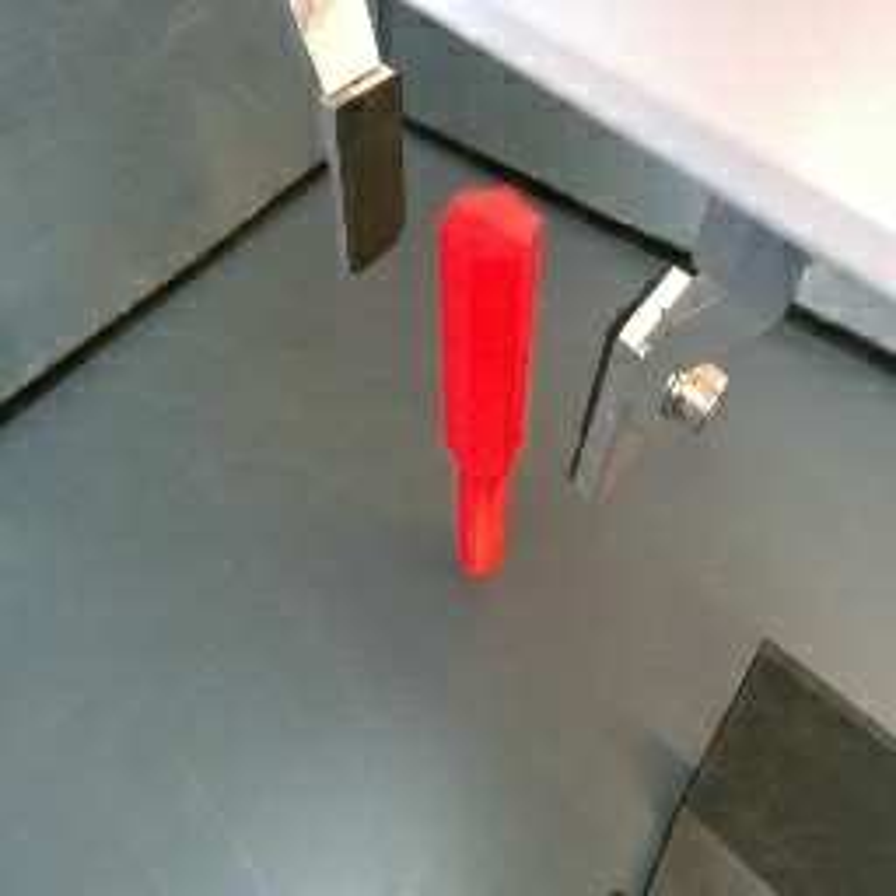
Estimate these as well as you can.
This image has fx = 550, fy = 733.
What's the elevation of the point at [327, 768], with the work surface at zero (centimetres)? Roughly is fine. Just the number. 0
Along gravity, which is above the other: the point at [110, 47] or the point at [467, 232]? point at [467, 232]
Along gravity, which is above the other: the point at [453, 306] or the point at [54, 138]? point at [453, 306]
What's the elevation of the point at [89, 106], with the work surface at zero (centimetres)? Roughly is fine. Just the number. 6
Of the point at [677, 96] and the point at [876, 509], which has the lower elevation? point at [876, 509]
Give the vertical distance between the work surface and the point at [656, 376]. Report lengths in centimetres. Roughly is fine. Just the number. 9
